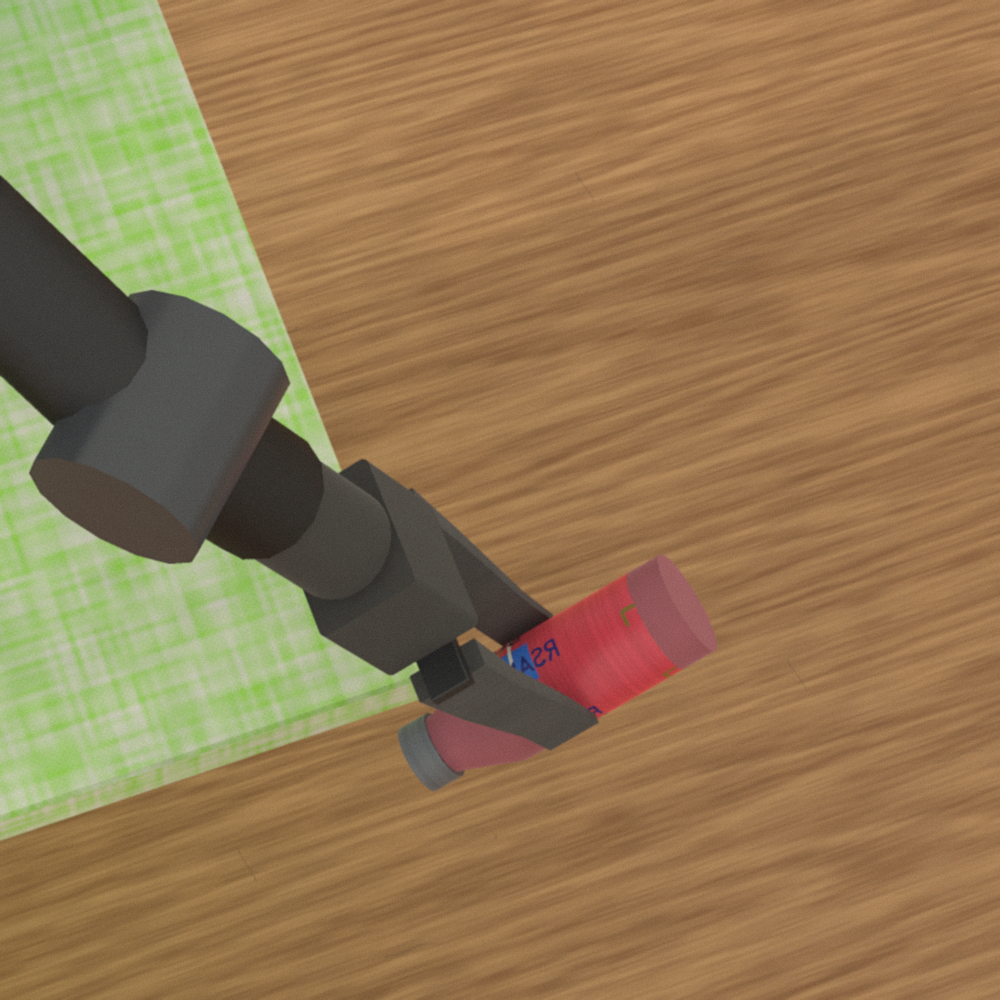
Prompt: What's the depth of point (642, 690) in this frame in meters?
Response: 1.38m or so.

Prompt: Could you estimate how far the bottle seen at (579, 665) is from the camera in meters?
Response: Roughly 1.37m.

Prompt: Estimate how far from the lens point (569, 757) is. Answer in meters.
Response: Estimated at 2.24m.

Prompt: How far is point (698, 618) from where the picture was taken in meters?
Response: Looks like 1.39m.

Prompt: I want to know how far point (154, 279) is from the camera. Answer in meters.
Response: The depth is 1.56m.

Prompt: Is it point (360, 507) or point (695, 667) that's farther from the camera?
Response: Point (695, 667), I'd say.

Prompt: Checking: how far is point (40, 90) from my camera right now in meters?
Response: It's roughly 1.60m from the lens.

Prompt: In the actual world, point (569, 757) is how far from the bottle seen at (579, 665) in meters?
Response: About 0.87m.

